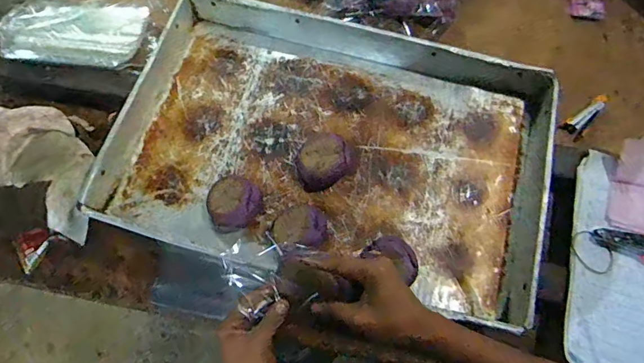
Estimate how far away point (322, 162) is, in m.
0.641
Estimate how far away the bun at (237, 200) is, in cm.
63.7
